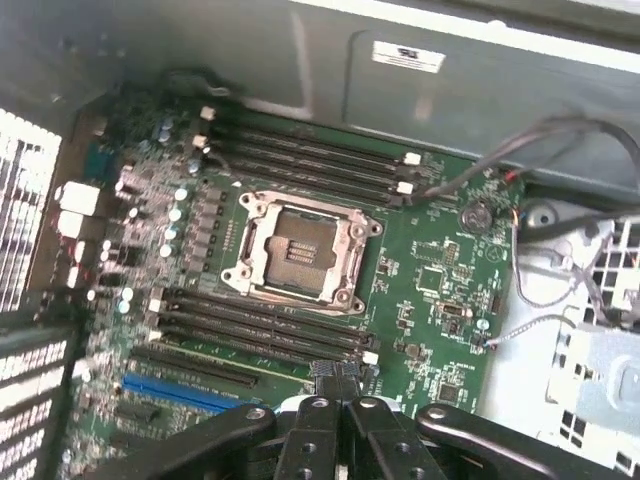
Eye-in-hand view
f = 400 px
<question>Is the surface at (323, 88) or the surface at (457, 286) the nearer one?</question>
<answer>The surface at (323, 88).</answer>
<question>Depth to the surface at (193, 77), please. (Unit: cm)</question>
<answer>25.5 cm.</answer>
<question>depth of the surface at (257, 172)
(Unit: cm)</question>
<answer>27.9 cm.</answer>
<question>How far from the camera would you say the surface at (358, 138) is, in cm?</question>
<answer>28.2 cm.</answer>
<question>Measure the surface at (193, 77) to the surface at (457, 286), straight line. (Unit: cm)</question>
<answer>22.7 cm.</answer>
